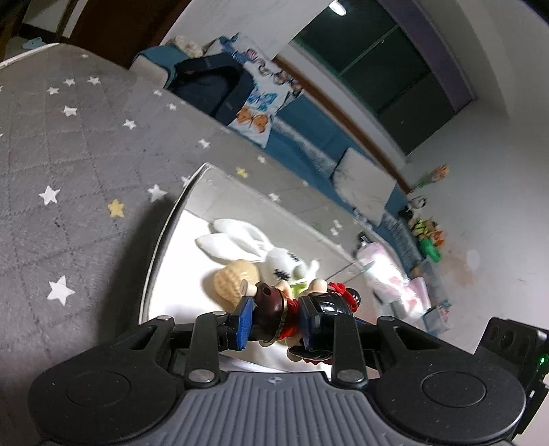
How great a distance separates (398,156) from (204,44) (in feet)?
8.098

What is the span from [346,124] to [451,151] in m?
1.390

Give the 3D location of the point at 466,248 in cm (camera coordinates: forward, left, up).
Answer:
(186.8, -174.9, -6.9)

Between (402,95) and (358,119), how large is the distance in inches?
27.57

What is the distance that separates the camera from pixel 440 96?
2.246m

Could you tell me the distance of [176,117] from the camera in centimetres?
39.9

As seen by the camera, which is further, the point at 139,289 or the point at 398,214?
the point at 398,214

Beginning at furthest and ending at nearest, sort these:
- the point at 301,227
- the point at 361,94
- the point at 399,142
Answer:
the point at 399,142 > the point at 361,94 > the point at 301,227

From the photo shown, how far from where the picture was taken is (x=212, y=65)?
2.874 feet

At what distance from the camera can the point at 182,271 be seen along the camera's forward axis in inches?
9.46

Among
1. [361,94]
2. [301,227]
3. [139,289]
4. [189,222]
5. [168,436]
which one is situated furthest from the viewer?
[361,94]

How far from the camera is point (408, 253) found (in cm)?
212.5

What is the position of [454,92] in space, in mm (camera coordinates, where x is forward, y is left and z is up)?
(2149, -2179, 1833)

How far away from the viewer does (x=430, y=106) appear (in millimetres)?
2360

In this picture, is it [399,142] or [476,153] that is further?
[399,142]

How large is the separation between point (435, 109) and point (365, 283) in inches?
125.75

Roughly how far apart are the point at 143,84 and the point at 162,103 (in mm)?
75

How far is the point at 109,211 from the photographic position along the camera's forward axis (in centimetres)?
21.6

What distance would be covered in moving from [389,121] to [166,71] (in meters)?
2.585

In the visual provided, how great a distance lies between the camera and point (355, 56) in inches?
79.30

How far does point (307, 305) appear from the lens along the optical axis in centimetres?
13.9

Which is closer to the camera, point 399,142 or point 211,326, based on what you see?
point 211,326

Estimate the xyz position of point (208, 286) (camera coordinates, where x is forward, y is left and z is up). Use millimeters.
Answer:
(251, 69, -46)
